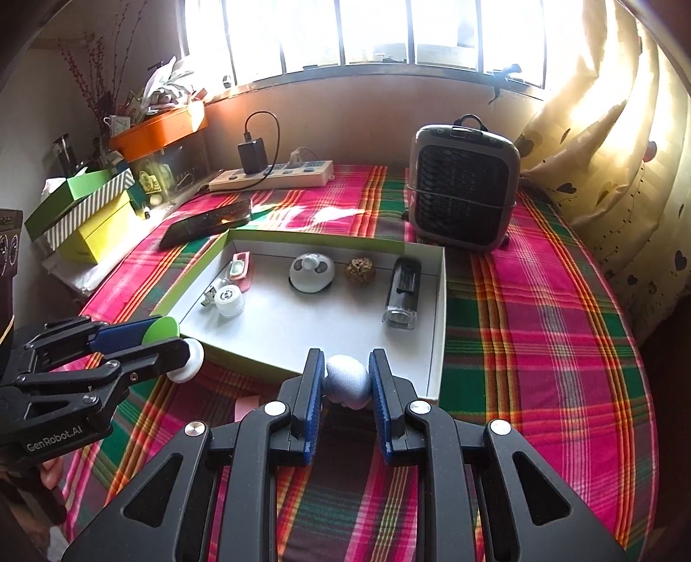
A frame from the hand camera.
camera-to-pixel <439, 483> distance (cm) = 4.8
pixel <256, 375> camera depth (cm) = 18.0
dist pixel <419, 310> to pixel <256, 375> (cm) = 14.3
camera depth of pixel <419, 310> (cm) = 22.4
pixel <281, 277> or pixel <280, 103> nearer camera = pixel <281, 277>
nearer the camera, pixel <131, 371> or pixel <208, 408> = pixel <131, 371>
